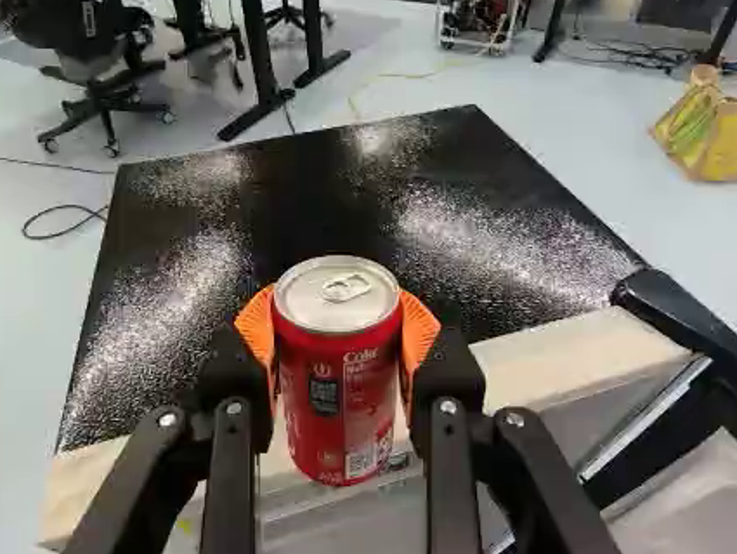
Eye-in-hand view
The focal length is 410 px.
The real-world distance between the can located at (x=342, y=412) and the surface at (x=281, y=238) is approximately 25 centimeters.
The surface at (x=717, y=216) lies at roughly 165 centimeters from the camera.
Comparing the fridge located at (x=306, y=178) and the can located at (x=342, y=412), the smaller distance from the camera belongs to the can.
